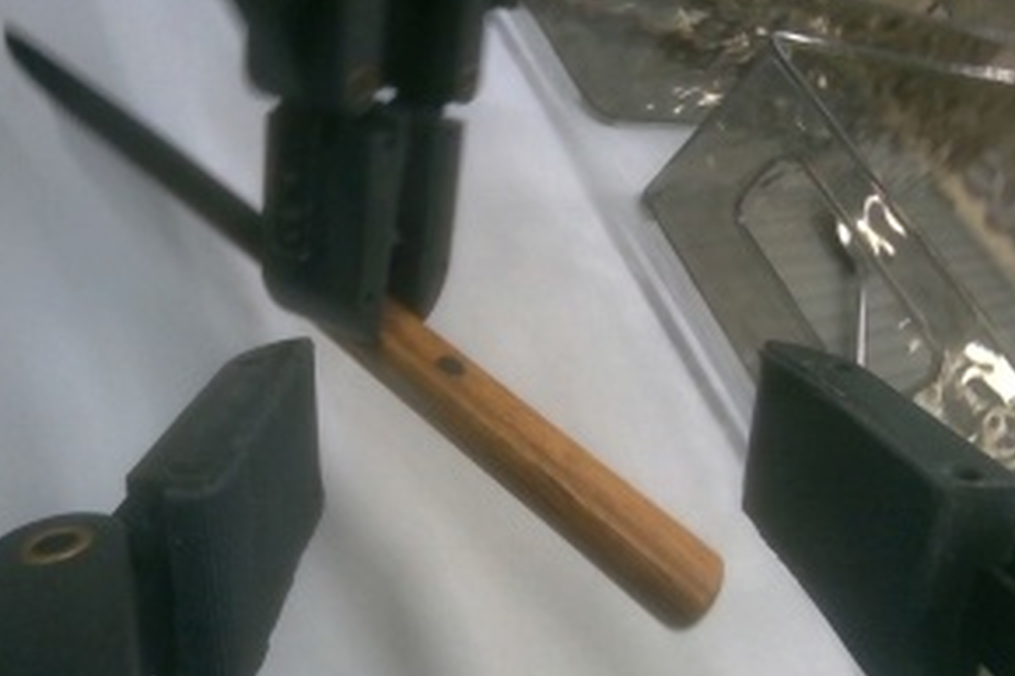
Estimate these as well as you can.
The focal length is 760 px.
Q1. Any idea how wide the handle @ (642,548) is?
A1. It measures about 1.4 centimeters.

Q2. Give me the range from the camera to the handle @ (642,548).
A2. I'd estimate 13.0 centimeters.

Q3. Tell me how long the handle @ (642,548) is, end to end.
A3. My estimate is 7.4 centimeters.

